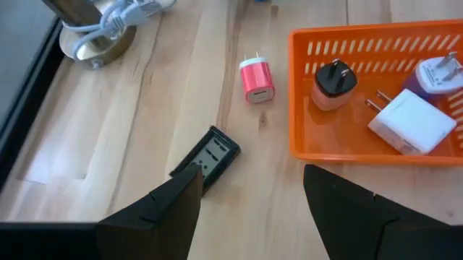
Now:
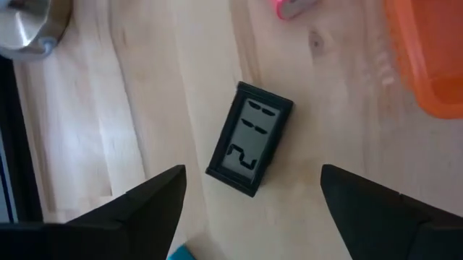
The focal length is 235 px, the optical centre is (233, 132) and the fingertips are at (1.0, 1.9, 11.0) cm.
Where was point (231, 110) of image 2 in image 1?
[200, 141]
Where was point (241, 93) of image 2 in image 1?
[211, 132]
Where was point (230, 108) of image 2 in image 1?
[200, 139]
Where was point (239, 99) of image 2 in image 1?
[208, 135]
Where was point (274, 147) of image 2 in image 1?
[220, 172]
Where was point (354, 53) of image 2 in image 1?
[280, 133]
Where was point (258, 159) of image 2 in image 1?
[206, 176]
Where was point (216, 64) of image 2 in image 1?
[202, 113]
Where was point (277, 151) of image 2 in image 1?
[221, 175]
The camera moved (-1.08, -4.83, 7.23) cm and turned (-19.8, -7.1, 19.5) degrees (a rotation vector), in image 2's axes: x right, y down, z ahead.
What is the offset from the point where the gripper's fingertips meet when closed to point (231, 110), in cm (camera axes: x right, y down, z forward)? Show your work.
In image 1: (200, 141)
Lens distortion: small
With the camera's turn undone = (200, 141) rotated by (19.8, 7.1, -19.5) degrees = (219, 65)
Disparity in y = 65 - 110 = -45 px
Pixels from centre = 65 - 132 = -67 px
Depth = (focal length * move down - pixels from centre * move ahead) / disparity = (235 * (-4.83) - (-67) * 7.23) / (-45) = (-1135.05 - (-484.41)) / (-45) = -650.64 / (-45) = 14.5 cm
Right of the camera = (x - centre x) * depth / focal length = (231 - 233) * 14.5 / 235 = -0.1 cm
Down from the camera = (y - centre y) * depth / focal length = (110 - 132) * 14.5 / 235 = -1.4 cm
Offset = (right, down, depth) - fingertips = (-0.1, -1.4, 14.5) - (1.0, 1.9, 11.0) = (-1.1, -3.3, 3.5) cm
If I closed now, would that point be between the fingertips? no
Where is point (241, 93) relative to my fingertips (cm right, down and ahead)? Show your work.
In image 1: (211, 132)
Lens distortion: small
With the camera's turn undone = (211, 132) rotated by (19.8, 7.1, -19.5) degrees = (226, 52)
Disparity in y = 52 - 93 = -41 px
Pixels from centre = 52 - 132 = -80 px
Depth = (focal length * move down - pixels from centre * move ahead) / disparity = (235 * (-4.83) - (-80) * 7.23) / (-41) = (-1135.05 - (-578.4)) / (-41) = -556.65 / (-41) = 13.6 cm
Right of the camera = (x - centre x) * depth / focal length = (241 - 233) * 13.6 / 235 = 0.5 cm
Down from the camera = (y - centre y) * depth / focal length = (93 - 132) * 13.6 / 235 = -2.3 cm
Offset = (right, down, depth) - fingertips = (0.5, -2.3, 13.6) - (1.0, 1.9, 11.0) = (-0.5, -4.2, 2.6) cm
If I closed now, would that point be between the fingertips? no
